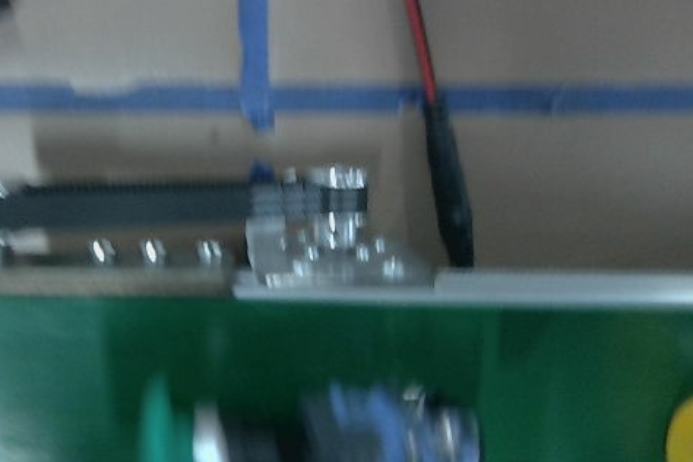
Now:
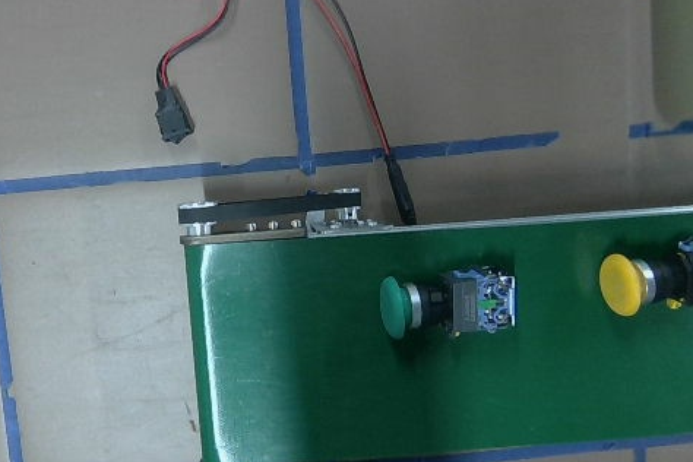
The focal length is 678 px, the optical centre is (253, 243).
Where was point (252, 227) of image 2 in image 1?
[102, 252]
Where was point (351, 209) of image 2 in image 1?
[343, 222]
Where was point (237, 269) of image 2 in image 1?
[45, 359]
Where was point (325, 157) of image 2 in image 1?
[298, 94]
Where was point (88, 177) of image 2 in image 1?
out of view
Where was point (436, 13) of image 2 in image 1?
out of view
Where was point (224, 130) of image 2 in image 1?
[82, 14]
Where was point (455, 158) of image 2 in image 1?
[569, 123]
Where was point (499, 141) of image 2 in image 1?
[663, 94]
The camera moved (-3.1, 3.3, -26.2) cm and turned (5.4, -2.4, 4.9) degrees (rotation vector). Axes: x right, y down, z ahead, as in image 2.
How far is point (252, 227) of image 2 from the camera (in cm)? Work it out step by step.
Same point in image 1: (102, 252)
Lens distortion: small
Corrected for the turn = (102, 252) rotated by (-5.4, 2.4, -4.9) degrees = (135, 327)
Shift in x = 135 - 252 = -117 px
Pixels from centre = 135 - 253 = -118 px
Depth = (focal length * move right - pixels from centre * move ahead) / shift = (678 * (-3.1) - (-118) * (-26.2)) / (-117) = (-2101.8 - 3091.6) / (-117) = -5193.4 / (-117) = 44.4 cm
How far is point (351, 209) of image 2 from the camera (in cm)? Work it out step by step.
Same point in image 1: (343, 222)
Lens distortion: small
Corrected for the turn = (343, 222) rotated by (-5.4, 2.4, -4.9) degrees = (373, 277)
Shift in y = 277 - 209 = 68 px
Pixels from centre = 277 - 243 = 34 px
Depth = (focal length * move down - pixels from centre * move ahead) / shift = (678 * 3.3 - 34 * (-26.2)) / 68 = (2237.4 - (-890.8)) / 68 = 3128.2 / 68 = 46.0 cm
